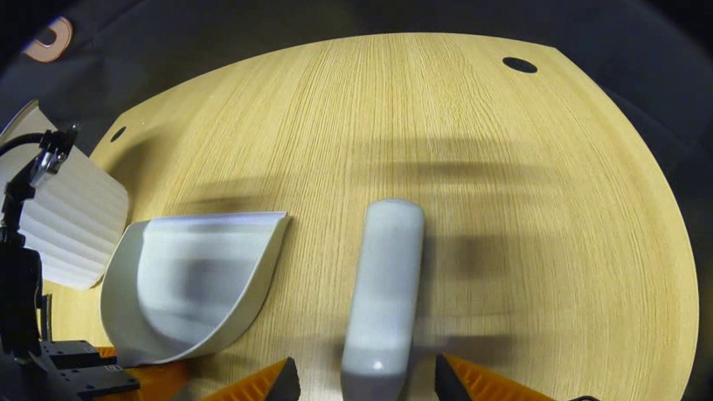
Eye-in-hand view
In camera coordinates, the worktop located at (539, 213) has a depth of 20 cm.
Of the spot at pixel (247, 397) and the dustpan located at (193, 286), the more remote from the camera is the dustpan located at (193, 286).
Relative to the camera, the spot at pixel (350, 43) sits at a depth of 43 cm.
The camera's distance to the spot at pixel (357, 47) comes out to 41 cm.
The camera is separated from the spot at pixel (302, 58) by 42 cm.
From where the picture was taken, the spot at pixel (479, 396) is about 8 cm away.
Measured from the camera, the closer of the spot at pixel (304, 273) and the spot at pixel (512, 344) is the spot at pixel (512, 344).
